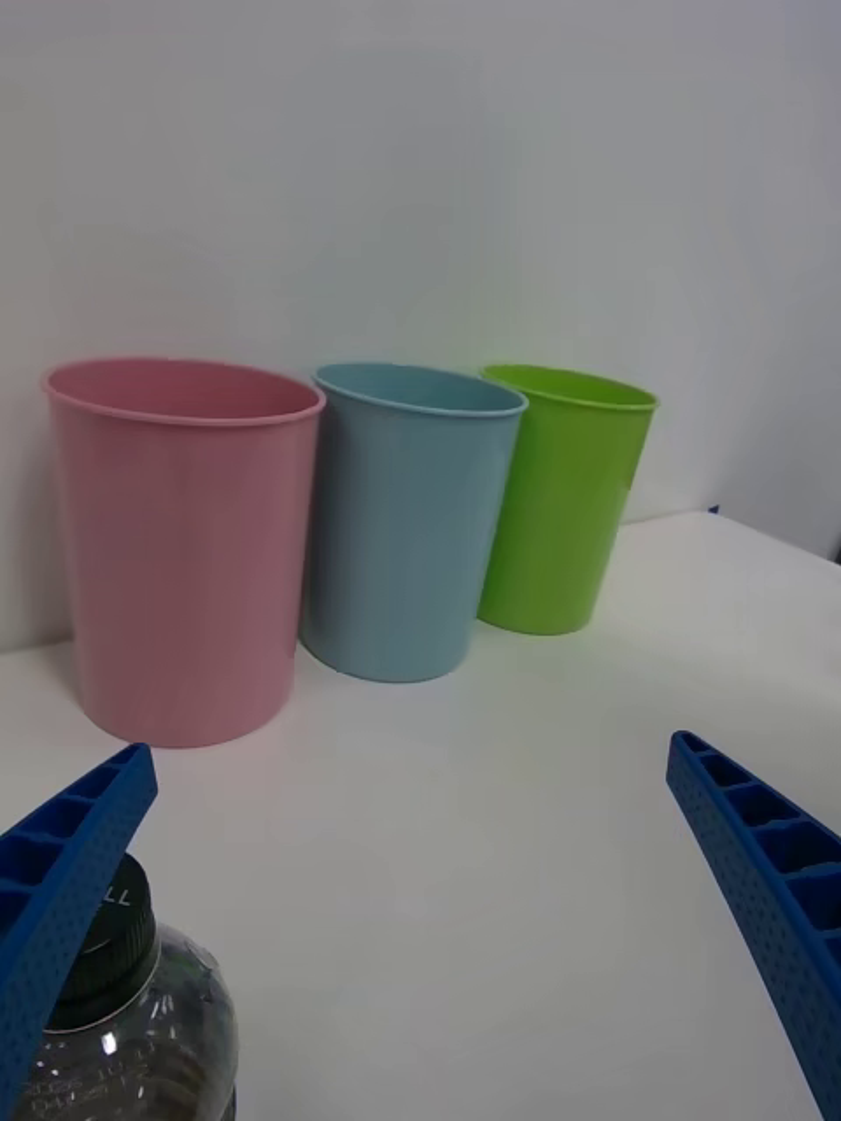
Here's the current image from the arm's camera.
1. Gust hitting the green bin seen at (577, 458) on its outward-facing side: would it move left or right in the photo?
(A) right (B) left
(B) left
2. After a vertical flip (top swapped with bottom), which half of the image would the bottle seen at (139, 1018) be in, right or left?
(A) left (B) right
(A) left
